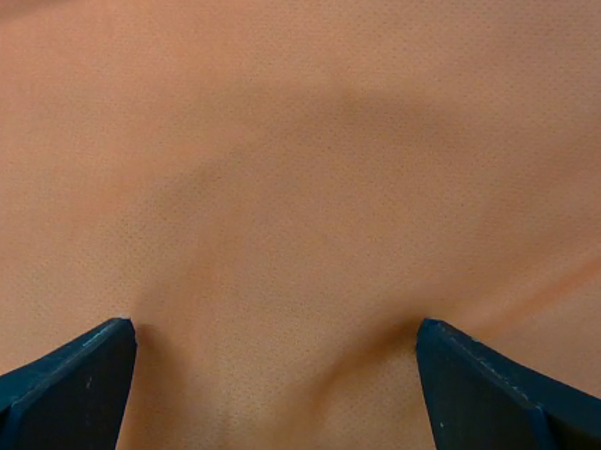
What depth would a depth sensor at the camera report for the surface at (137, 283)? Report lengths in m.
0.154 m
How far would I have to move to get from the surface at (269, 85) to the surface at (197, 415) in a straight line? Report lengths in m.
0.094 m
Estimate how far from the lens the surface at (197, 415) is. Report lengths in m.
0.150 m
